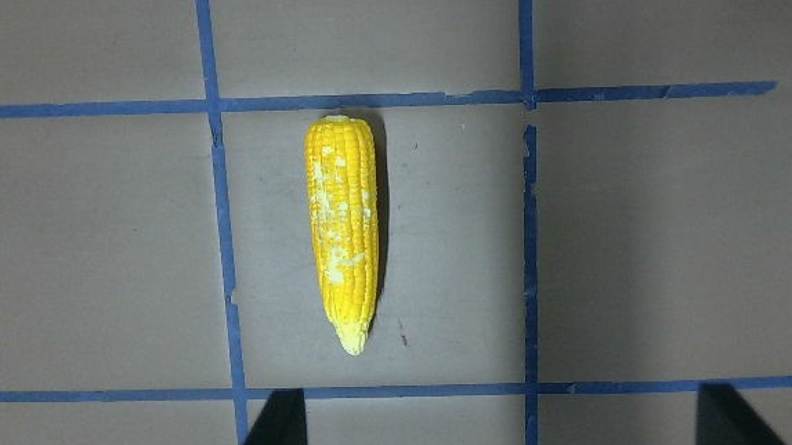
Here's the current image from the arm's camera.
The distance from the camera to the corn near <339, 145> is 44 cm.
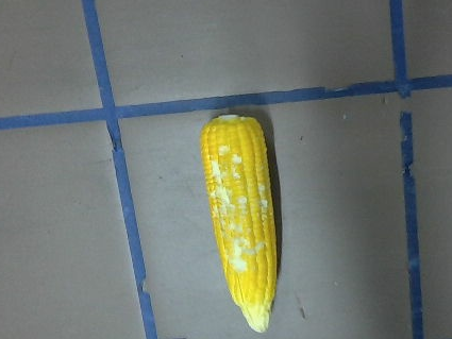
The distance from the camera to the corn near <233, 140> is 36 cm.
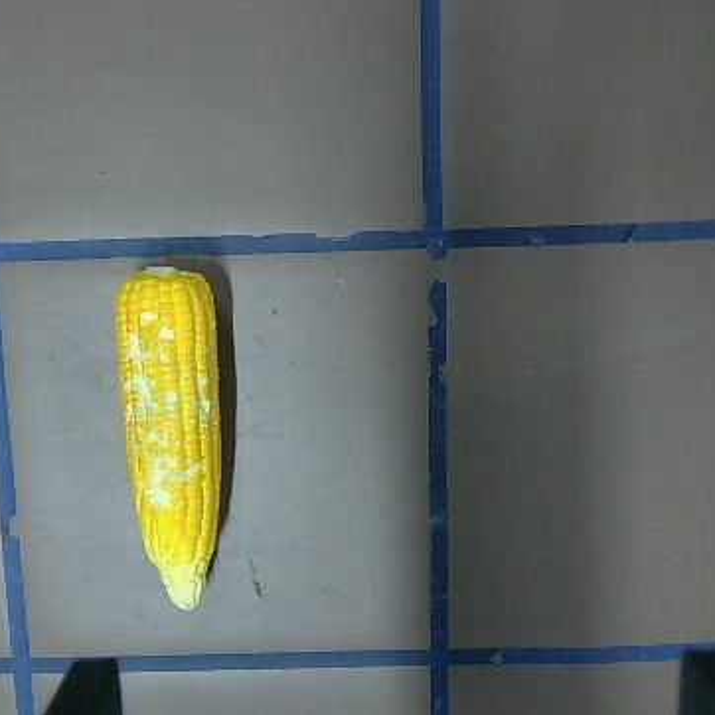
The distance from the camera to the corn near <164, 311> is 44 cm.
